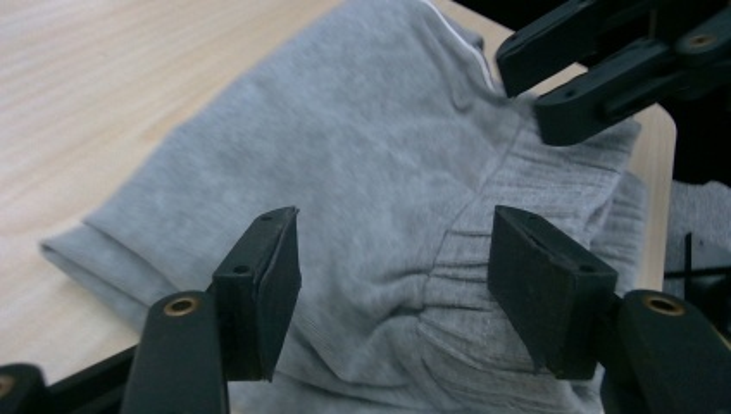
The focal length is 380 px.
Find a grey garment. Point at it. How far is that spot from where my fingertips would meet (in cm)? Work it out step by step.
Where the fingertips would meet: pixel (397, 232), depth ≈ 11.4 cm
Grey garment: pixel (362, 173), depth ≈ 17.3 cm
Forward = object depth - fingertip depth = 17.3 - 11.4 = 5.9 cm
Right of the fingertips ≈ -1.1 cm
Down from the fingertips ≈ -2.3 cm
Distance = √(forward² + right² + down²) = √(5.9² + (-1.1)² + (-2.3)²) = 6.4 cm
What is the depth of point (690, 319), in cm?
6.0
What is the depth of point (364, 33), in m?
0.205
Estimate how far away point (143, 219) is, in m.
0.135
